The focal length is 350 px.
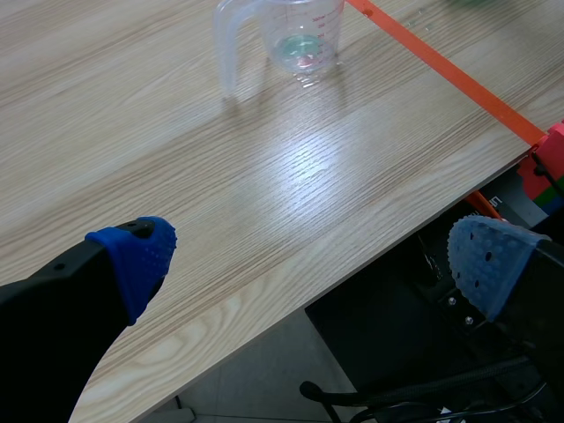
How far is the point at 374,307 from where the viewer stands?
1.553ft

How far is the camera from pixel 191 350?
9.87 inches

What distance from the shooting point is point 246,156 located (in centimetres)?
31.9

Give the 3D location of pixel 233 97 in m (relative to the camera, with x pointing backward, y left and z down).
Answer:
(-0.351, 0.052, -0.123)

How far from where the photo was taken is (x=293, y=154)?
0.315 meters

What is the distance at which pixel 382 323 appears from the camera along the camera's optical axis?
46.4 centimetres

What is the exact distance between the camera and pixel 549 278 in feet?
0.250

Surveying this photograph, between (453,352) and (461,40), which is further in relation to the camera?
(453,352)

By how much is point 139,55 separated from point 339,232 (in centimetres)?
30.8

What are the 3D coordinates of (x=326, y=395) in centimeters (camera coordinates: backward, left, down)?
(-46.1, -5.6, 23.7)

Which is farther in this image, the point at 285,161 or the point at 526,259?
the point at 285,161

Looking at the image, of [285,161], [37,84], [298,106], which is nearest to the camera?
[285,161]

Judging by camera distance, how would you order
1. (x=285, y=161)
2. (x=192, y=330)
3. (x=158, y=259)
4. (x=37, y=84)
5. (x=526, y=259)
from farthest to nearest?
(x=37, y=84), (x=285, y=161), (x=192, y=330), (x=158, y=259), (x=526, y=259)

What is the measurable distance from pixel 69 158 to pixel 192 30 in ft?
0.665

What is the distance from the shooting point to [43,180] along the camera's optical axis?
0.327 m

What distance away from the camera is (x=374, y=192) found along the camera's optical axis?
0.292 metres

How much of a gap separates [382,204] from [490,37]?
0.231 m

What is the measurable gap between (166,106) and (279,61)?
12.4 cm

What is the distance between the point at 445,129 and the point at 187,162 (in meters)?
0.238

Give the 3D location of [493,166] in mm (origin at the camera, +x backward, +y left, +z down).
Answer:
(-294, -179, -45)

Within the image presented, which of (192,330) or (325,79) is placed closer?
(192,330)

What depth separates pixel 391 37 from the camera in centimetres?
36.8

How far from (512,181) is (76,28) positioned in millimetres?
528
